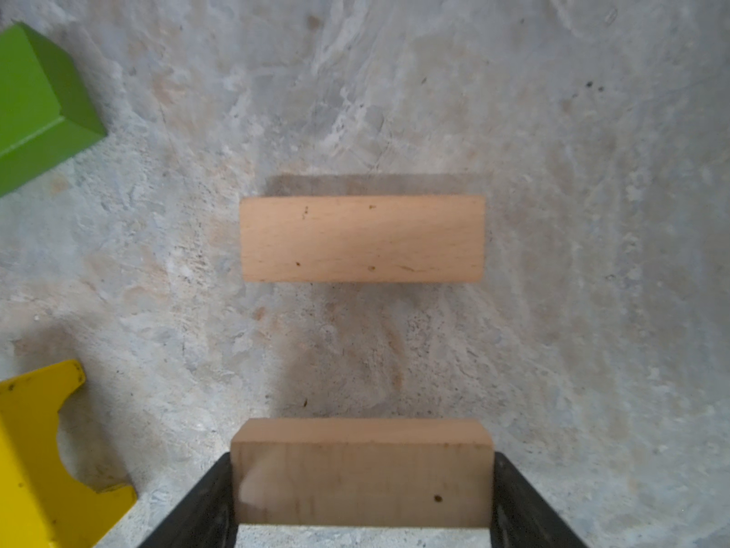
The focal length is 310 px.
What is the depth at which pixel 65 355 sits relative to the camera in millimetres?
115

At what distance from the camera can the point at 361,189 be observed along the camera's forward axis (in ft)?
0.357

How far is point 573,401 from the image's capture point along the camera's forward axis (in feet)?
0.358

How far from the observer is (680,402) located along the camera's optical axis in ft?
0.354

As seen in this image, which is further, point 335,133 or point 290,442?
point 335,133

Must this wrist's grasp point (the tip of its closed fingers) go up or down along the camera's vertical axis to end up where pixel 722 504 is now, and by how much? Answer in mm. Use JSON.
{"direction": "down", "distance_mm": 23}

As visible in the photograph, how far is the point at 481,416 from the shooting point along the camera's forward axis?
110mm

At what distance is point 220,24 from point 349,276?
0.301 feet

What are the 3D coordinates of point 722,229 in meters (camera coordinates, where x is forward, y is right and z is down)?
(0.106, 0.121, -0.014)

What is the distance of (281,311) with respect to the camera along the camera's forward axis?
0.362ft

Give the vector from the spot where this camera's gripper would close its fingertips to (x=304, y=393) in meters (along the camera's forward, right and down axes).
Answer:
(0.020, -0.021, -0.015)

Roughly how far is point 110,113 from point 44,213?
4.2 cm

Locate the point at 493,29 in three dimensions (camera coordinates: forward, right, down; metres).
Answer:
(0.106, 0.042, -0.074)

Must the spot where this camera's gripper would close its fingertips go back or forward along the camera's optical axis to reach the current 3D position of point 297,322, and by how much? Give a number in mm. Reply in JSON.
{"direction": "forward", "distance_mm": 19}

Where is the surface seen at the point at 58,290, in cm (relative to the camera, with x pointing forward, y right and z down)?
(11.4, -11.5, 0.6)

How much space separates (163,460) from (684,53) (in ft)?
0.739

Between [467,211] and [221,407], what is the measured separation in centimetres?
10.8

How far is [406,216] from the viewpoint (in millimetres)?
95

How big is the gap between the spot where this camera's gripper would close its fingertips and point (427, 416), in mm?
32

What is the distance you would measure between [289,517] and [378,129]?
4.59 inches

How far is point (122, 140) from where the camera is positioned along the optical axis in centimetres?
11.1

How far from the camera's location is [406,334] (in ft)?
0.358

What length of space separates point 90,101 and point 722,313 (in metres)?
0.230

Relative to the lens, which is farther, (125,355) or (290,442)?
(125,355)
